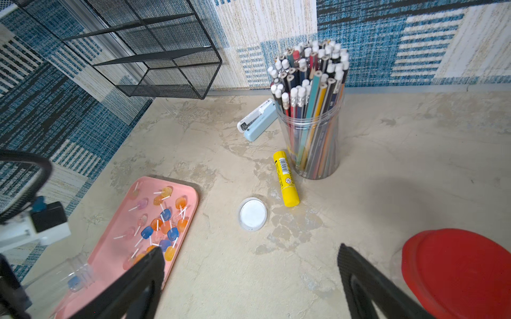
Input: Which direction, left or right, aligns the end effector with the red-lidded container @ (456, 276)?
Output: Right
Input: For alignment with the red-lidded container @ (456, 276), how much vertical motion in the tool frame does the gripper need? (in centimetres)
Output: Down by 5.3cm
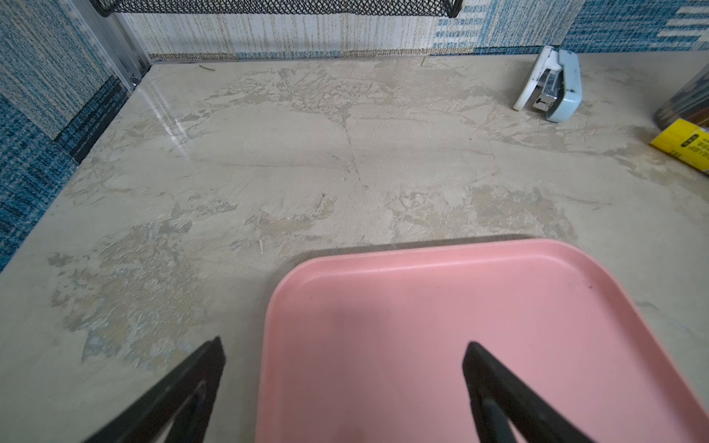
Input: Which direction, left or right, aligns the end effector with the flat pink tray @ (461, 325)?
Output: Right
